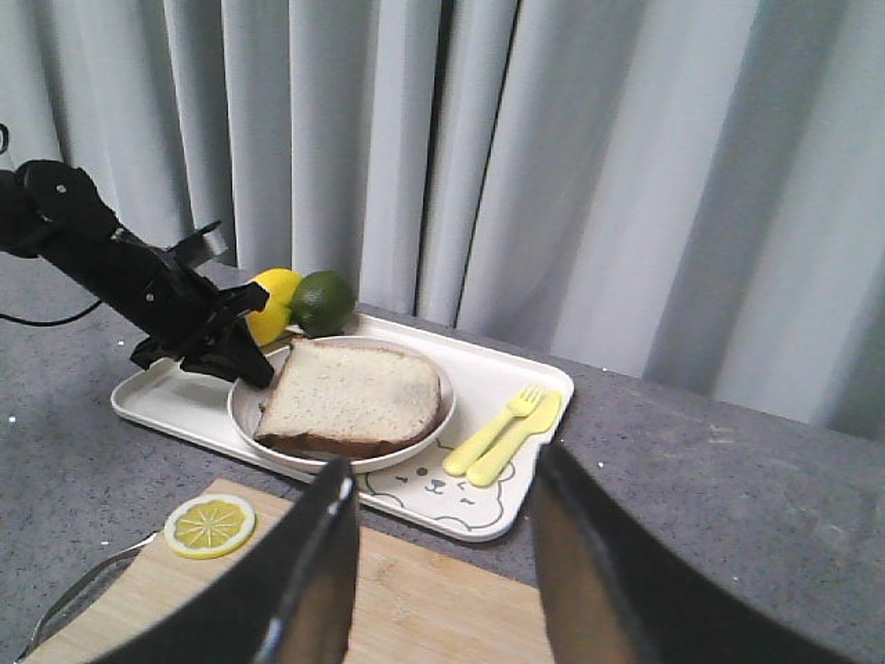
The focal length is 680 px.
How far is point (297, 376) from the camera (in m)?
0.574
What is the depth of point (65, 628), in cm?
39.0
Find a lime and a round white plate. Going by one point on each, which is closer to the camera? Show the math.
Lime: at (324, 303), depth ~ 70.7 cm
Round white plate: at (244, 400), depth ~ 59.0 cm
Comparison: 59.0 < 70.7
Closer to the camera: round white plate
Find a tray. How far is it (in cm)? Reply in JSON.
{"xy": [183, 404], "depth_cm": 61.3}
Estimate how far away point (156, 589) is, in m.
0.420
